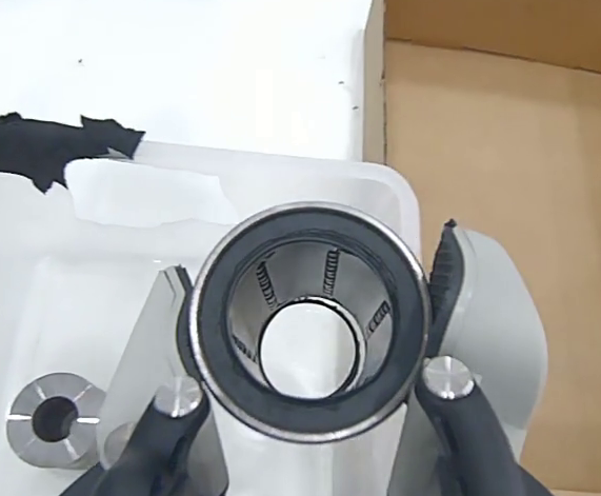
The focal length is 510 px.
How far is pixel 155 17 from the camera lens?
37.3cm

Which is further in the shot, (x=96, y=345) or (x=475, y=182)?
(x=475, y=182)

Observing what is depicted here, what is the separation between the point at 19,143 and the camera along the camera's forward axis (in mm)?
208

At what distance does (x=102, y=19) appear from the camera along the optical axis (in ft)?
1.21

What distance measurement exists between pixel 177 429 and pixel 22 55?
1.150 ft

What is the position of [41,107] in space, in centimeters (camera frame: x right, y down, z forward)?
(-16.6, -8.9, 33.3)

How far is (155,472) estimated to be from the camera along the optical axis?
3.02 inches

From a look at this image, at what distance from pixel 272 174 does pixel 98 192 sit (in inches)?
3.24

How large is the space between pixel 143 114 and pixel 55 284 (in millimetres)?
124

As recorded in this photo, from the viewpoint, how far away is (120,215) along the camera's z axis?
25.4 cm

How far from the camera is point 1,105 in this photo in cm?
33.1

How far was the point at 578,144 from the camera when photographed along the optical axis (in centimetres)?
35.6

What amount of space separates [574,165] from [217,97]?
255mm

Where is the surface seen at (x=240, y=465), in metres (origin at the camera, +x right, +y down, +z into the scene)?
(-0.031, 0.111, 0.254)

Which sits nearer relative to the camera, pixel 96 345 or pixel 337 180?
pixel 337 180

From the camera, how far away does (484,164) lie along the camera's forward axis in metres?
0.34

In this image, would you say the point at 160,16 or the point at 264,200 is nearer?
the point at 264,200

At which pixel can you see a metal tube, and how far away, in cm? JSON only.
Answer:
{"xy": [212, 341], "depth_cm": 10.4}
